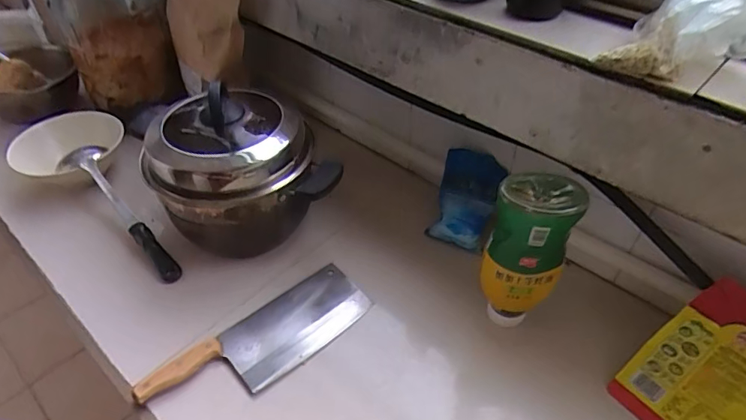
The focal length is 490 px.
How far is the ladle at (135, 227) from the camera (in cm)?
77.8
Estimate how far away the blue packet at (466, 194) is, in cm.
75.8
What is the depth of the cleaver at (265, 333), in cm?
66.7
